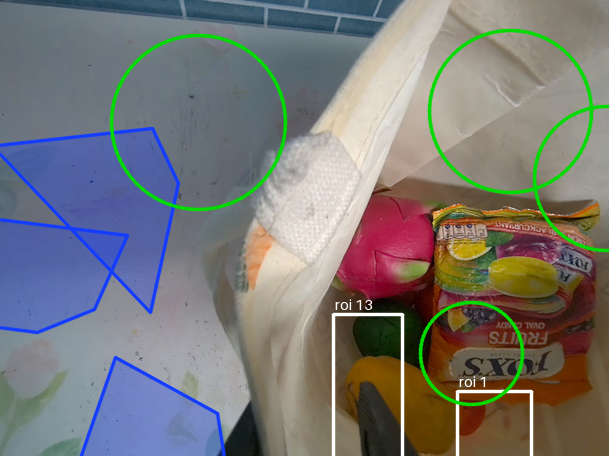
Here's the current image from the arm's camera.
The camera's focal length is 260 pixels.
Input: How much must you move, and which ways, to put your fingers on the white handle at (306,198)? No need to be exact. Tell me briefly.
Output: 0 cm to the left, 6 cm up and 1 cm forward to get there.
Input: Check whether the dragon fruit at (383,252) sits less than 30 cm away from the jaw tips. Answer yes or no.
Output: yes
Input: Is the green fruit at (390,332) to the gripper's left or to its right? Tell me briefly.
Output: Hmm, right.
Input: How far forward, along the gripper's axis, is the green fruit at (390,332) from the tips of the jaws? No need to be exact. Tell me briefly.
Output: The green fruit at (390,332) is 10 cm ahead.
